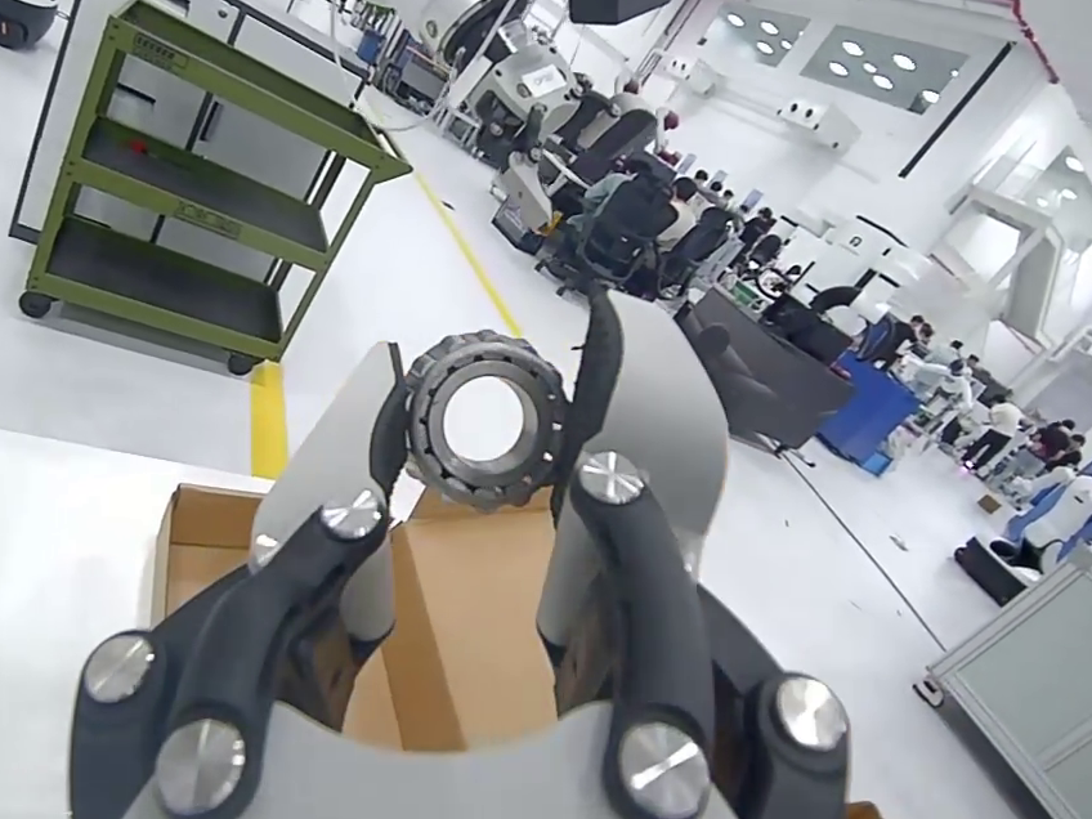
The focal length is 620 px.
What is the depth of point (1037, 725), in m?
2.01
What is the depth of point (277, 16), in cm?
154.5
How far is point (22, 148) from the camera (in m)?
2.06
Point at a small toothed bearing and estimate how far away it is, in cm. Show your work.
Pixel: (460, 358)
Edges: (485, 331), (488, 510)
Size in the image = √((488 − 485)² + (510 − 331)²) = 179 px
True size ≈ 3.5 cm
Depth = focal length × true size ÷ size in the image = 620 × 3.5 ÷ 179 = 12.1 cm
